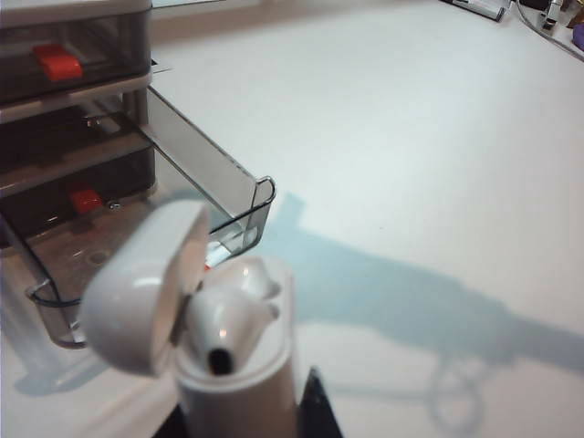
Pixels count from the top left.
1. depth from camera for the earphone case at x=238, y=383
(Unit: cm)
6.4 cm
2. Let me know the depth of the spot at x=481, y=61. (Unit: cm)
73.2 cm
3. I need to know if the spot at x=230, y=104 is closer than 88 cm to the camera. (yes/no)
Yes
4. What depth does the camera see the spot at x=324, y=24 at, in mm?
697 mm
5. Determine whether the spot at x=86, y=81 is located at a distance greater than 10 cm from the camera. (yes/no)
Yes
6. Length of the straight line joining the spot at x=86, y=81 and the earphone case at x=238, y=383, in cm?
24.0 cm
